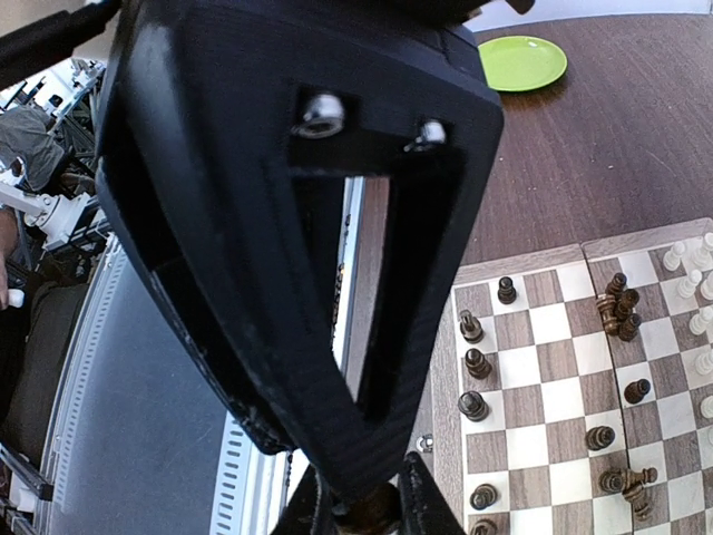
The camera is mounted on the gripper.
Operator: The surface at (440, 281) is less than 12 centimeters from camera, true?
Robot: Yes
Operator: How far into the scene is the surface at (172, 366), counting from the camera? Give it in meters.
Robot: Roughly 0.426 meters
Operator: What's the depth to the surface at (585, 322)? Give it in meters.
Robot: Roughly 0.256 meters
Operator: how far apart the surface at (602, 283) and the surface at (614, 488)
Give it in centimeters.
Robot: Roughly 15.9 centimeters
